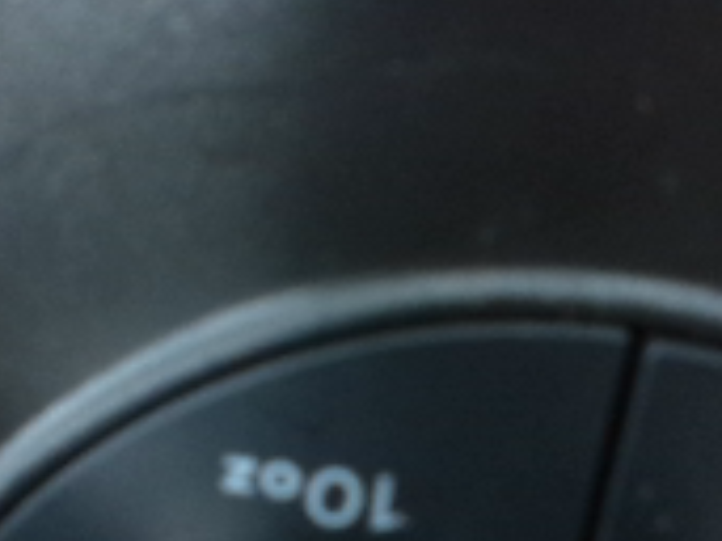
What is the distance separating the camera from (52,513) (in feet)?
0.198

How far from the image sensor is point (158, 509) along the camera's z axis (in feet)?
0.197

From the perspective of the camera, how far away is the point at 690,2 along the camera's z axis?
51 mm

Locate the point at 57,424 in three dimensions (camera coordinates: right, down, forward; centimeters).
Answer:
(-1.4, 0.7, 5.9)

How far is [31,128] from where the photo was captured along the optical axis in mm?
54

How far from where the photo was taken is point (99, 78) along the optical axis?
2.09 inches

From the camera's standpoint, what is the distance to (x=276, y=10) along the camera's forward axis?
5.2 cm

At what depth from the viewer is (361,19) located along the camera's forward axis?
52 mm

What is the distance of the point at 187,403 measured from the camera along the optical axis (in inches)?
2.28

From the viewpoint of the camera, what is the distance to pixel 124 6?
2.05 inches

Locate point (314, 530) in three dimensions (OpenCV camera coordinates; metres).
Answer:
(-0.002, 0.012, 0.060)

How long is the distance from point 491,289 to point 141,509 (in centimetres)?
1.9

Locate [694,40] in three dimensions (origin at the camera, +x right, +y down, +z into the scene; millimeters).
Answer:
(13, -9, 52)
